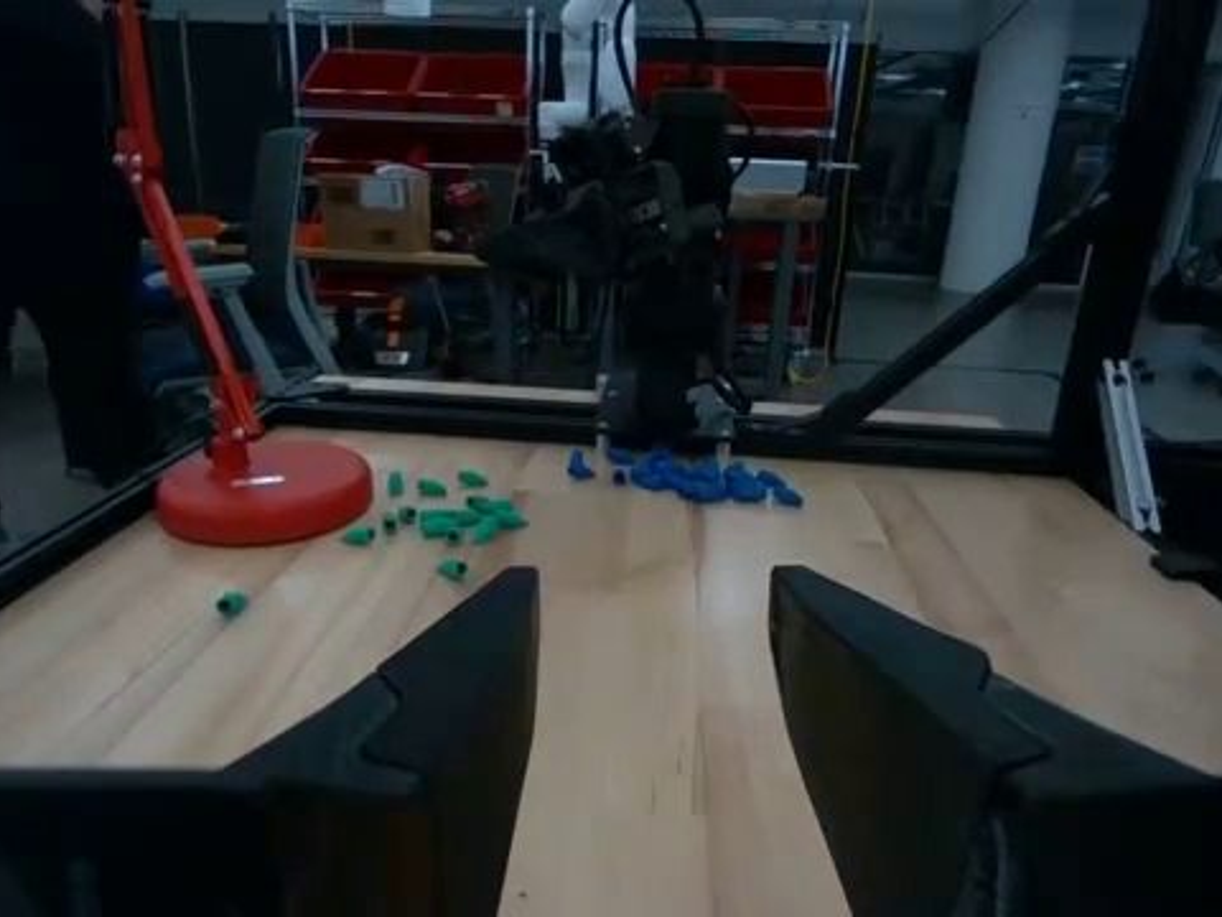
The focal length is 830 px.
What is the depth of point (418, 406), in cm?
82.0
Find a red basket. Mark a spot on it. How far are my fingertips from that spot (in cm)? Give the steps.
Where the fingertips would meet: at (672, 610), depth ≈ 11.0 cm
Red basket: at (355, 77), depth ≈ 417.8 cm
Forward = object depth - fingertip depth = 417.8 - 11.0 = 406.8 cm
Right of the fingertips ≈ -123.8 cm
Down from the fingertips ≈ -199.7 cm
Distance = √(forward² + right² + down²) = √(406.8² + (-123.8)² + (-199.7)²) = 469.8 cm
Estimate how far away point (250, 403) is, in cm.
63.0
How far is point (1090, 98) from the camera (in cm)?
451.7
